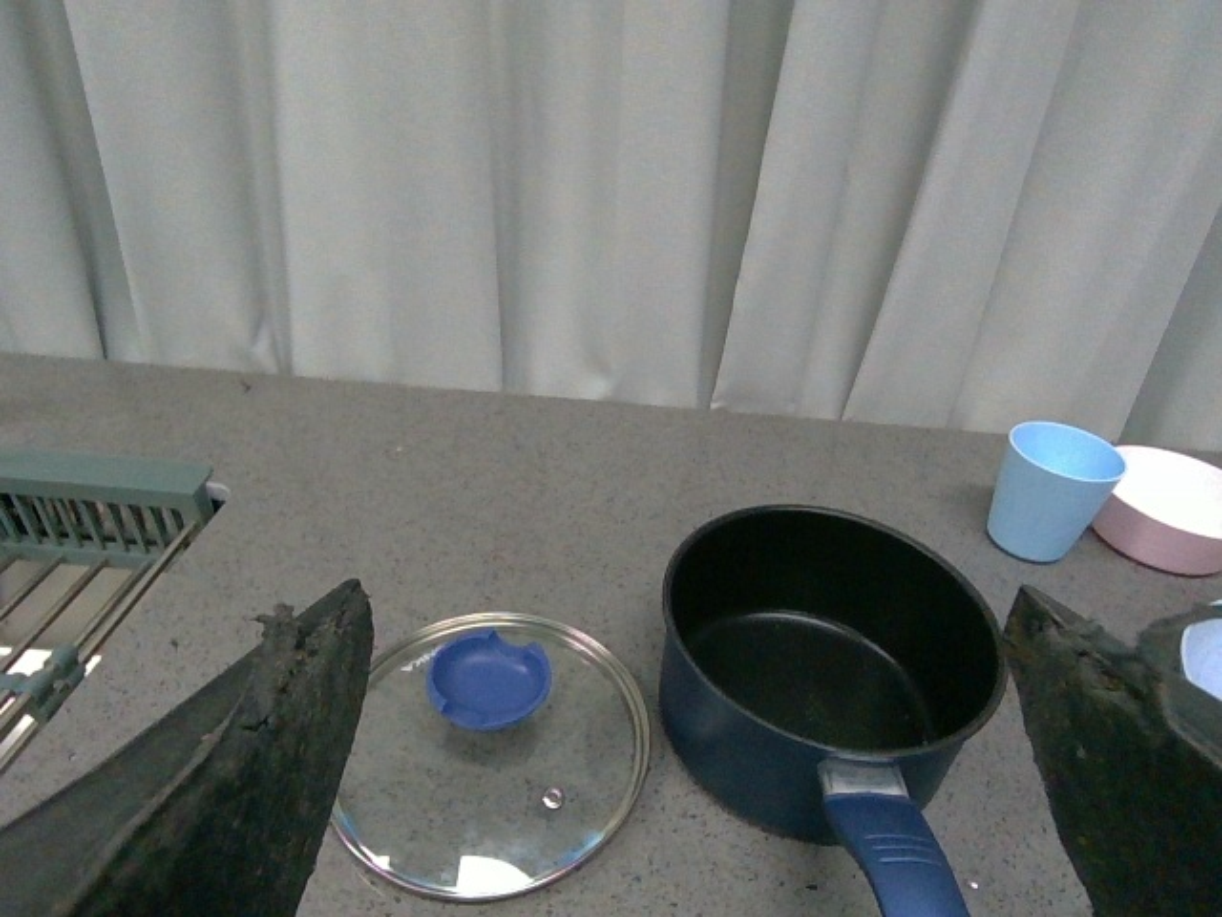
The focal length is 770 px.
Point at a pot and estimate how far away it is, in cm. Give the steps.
Pixel: (833, 667)
Edges: (800, 837), (854, 517)
Size in pixels = √((854 − 800)² + (837 − 517)²) = 325 px
Physical size ≈ 17.6 cm
Distance from the camera = focal length × physical size ÷ size in pixels = 770 × 17.6 ÷ 325 = 41.7 cm
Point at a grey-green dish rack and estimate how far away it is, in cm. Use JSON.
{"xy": [96, 526], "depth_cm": 60.6}
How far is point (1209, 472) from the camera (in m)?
0.594
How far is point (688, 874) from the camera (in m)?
0.348
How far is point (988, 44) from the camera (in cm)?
52.5
